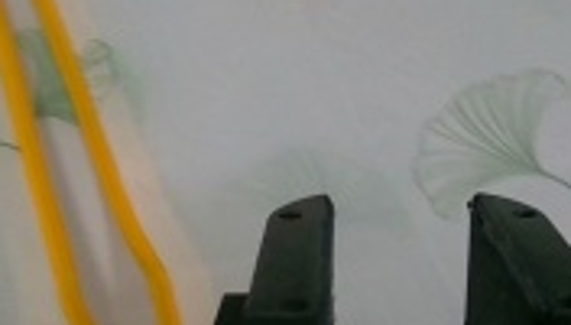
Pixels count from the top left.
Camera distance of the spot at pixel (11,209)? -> 187 millimetres
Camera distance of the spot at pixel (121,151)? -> 201 millimetres
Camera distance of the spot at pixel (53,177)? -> 195 millimetres
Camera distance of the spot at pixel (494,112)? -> 219 millimetres
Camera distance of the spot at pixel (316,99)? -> 217 millimetres
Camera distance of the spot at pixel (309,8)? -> 237 millimetres
